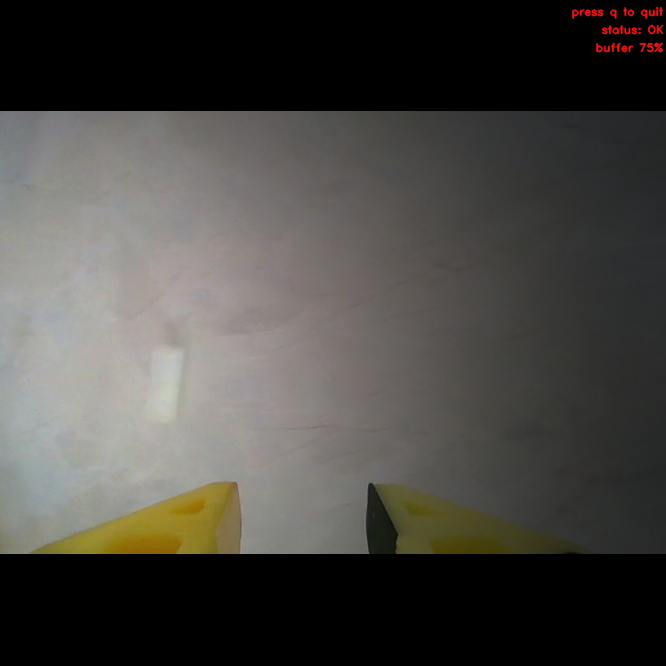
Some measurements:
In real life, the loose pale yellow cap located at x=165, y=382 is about 40 mm long.
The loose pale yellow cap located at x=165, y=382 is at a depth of 239 mm.
